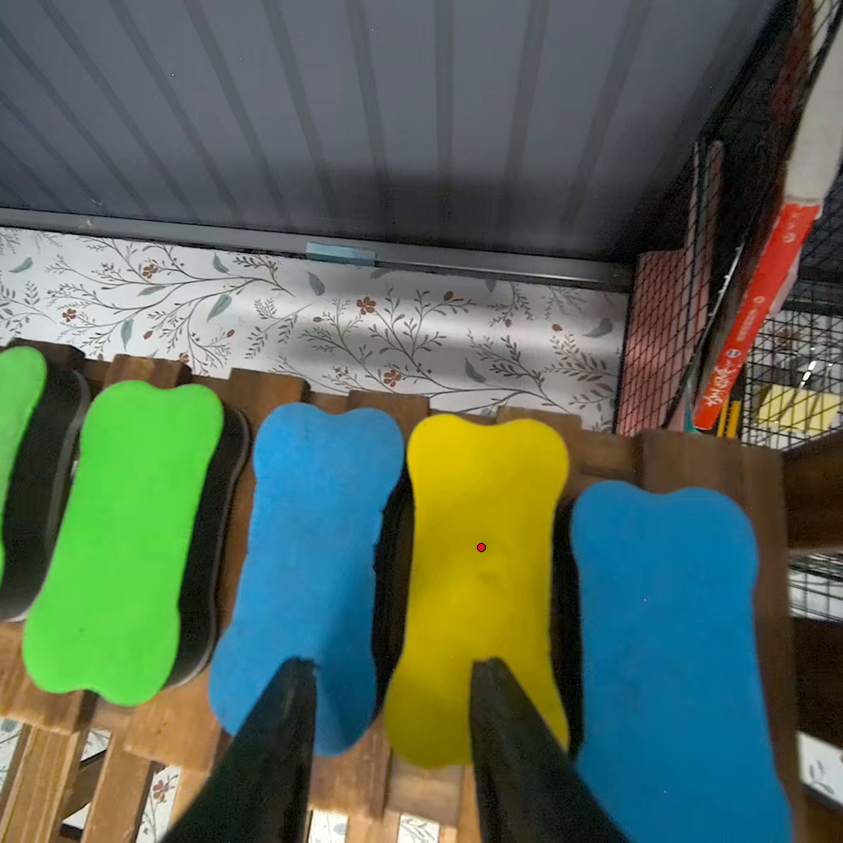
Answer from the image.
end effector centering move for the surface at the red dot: right 0.018 m, up 0.016 m
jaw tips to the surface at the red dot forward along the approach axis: 0.020 m
